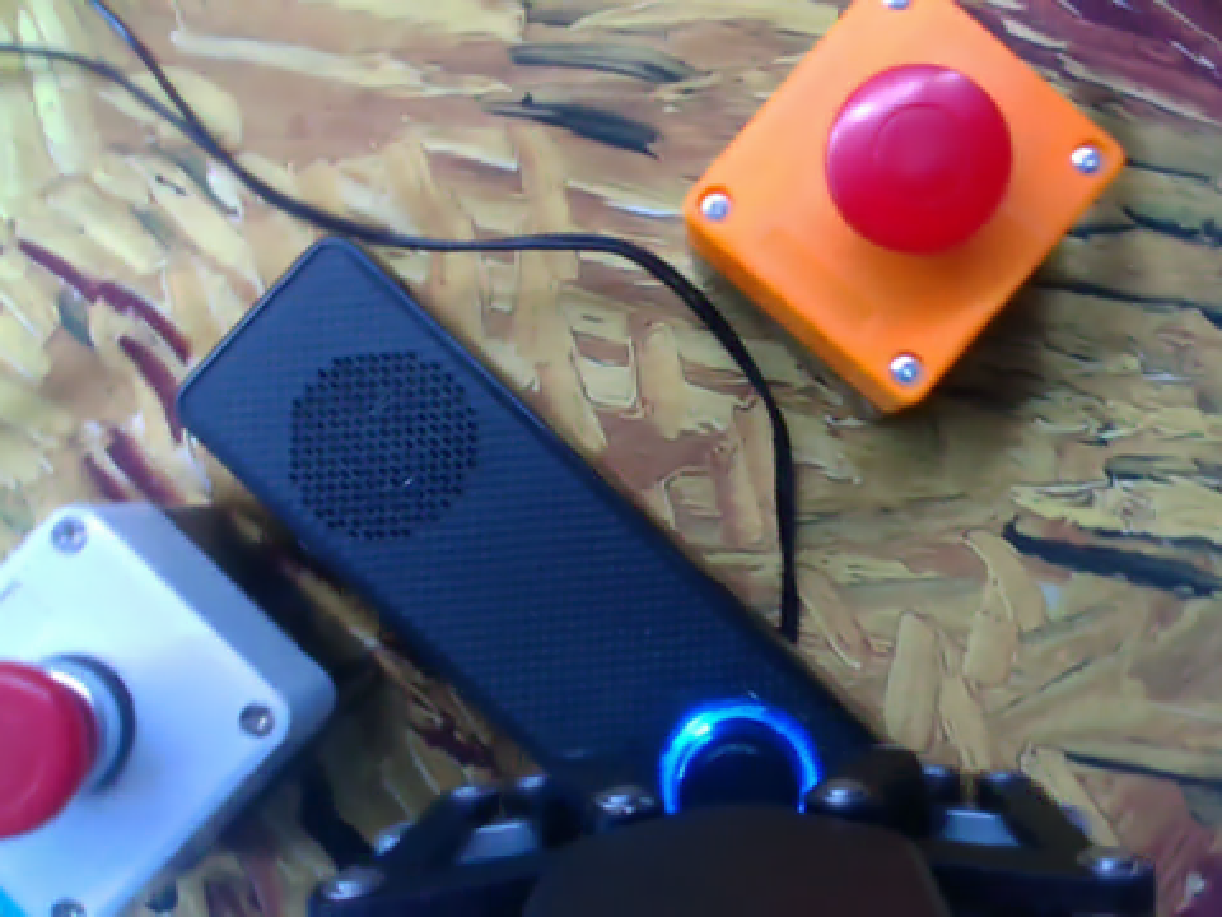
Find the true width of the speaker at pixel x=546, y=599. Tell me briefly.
The real width of the speaker at pixel x=546, y=599 is roughly 60 mm.
